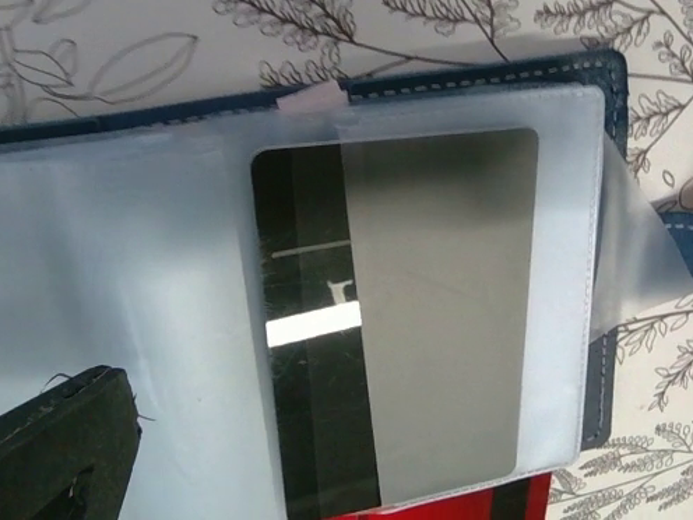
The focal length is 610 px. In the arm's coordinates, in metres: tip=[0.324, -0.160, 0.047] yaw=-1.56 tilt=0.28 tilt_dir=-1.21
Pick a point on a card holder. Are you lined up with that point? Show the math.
Card holder: pixel (32, 262)
Going straight down, the gripper lands at: (380, 306)
Gap right in the picture ≈ -0.062 m
Gap up in the picture ≈ 0.018 m
Picture right, in the arm's axes = (cos(yaw), sin(yaw)) = (cos(-1.56), sin(-1.56)) = (0.011, -1.000)
Picture up, in the arm's axes = (-sin(yaw), cos(yaw)) = (1.000, 0.011)
Move = gap right × picture right + gap up × picture up = -0.062 × (0.011, -1.000) + 0.018 × (1.000, 0.011) = (0.017, 0.062) m
New position = tip + move = (0.324, -0.160) + (0.017, 0.062) = (0.341, -0.098) m
Length of the move = √(0.017² + 0.062²) = 0.064 m
Lined up (within 0.02 m)? 0.064 ≥ 0.02, so no
